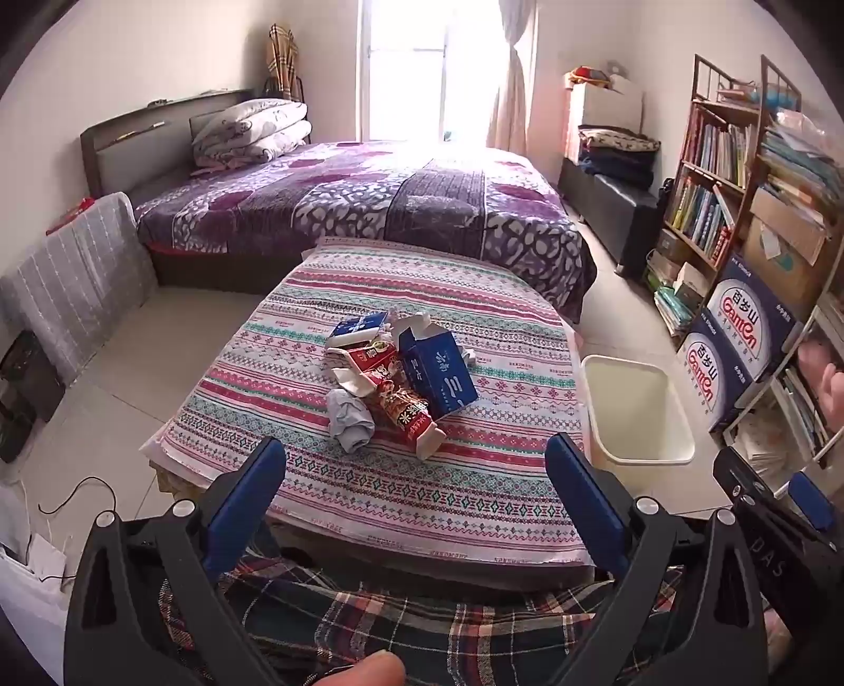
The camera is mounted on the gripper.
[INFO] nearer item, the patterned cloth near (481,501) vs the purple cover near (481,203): patterned cloth
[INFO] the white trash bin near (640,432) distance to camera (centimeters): 56.3
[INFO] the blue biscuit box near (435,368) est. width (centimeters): 7.7
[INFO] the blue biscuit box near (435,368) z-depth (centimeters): 42.4
